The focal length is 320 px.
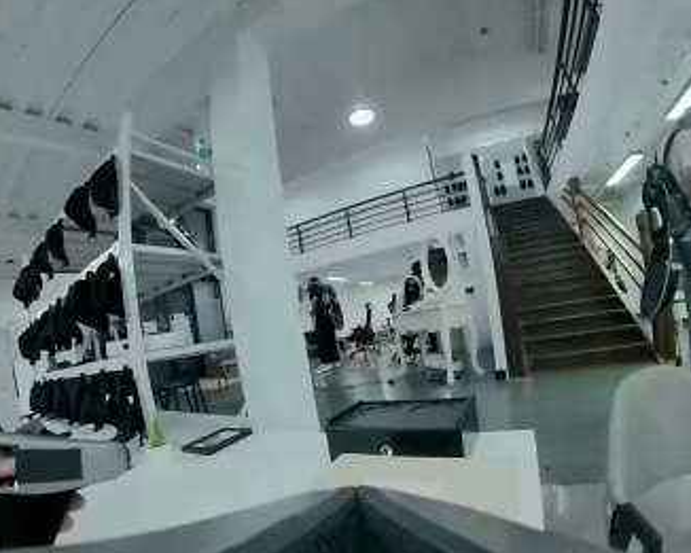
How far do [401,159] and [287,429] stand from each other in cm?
729.2

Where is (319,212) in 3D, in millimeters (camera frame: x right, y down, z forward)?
(-666, -1610, 8130)

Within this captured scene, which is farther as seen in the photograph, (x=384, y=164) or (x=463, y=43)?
(x=384, y=164)

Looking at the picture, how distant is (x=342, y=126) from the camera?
7418 millimetres

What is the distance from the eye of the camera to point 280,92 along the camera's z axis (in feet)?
20.529

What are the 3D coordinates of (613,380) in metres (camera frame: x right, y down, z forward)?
(2.015, 0.707, 1.873)

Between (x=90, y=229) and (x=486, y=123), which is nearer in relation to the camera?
(x=90, y=229)

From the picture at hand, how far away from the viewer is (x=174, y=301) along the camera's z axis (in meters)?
6.421

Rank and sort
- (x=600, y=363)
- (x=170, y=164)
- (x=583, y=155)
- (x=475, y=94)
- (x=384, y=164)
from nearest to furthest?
(x=170, y=164)
(x=600, y=363)
(x=583, y=155)
(x=475, y=94)
(x=384, y=164)

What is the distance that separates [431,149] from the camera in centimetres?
761.3

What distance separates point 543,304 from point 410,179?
492.5cm

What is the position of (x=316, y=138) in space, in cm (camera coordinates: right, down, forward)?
(-69.9, -335.8, 768.4)

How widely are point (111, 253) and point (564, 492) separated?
195.1cm

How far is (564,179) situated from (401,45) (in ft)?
12.479

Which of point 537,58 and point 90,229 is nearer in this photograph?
point 90,229

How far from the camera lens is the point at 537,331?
3.031 m

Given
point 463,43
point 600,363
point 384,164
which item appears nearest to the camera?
point 600,363

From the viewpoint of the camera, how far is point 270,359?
4.492ft

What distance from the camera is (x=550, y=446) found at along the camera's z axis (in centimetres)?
125.2

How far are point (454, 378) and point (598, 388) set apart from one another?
1.362 metres

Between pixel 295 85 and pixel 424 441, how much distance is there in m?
7.144

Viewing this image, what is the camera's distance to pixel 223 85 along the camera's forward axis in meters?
1.575

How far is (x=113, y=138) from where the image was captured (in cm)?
235.7
